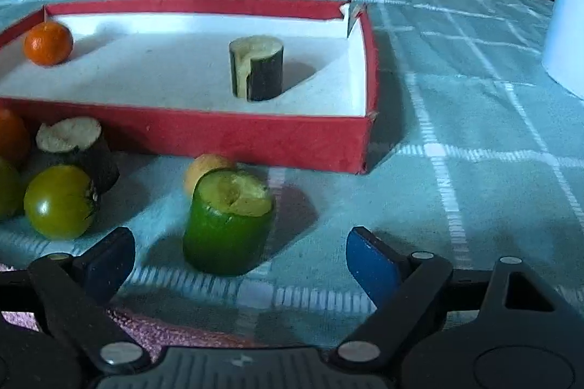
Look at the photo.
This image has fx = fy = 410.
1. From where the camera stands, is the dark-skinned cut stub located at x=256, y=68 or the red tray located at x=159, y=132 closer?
The closer one is the red tray.
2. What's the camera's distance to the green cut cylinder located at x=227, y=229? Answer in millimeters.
The camera is 147 mm from the green cut cylinder located at x=227, y=229.
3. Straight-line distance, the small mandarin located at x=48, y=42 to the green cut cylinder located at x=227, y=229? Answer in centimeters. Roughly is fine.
It comes to 26 cm.
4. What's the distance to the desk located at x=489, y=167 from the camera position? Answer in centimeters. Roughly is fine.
21 cm from the camera.
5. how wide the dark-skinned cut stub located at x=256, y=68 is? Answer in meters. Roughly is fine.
My estimate is 0.03 m.
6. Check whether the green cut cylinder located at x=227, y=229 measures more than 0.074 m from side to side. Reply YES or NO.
NO.
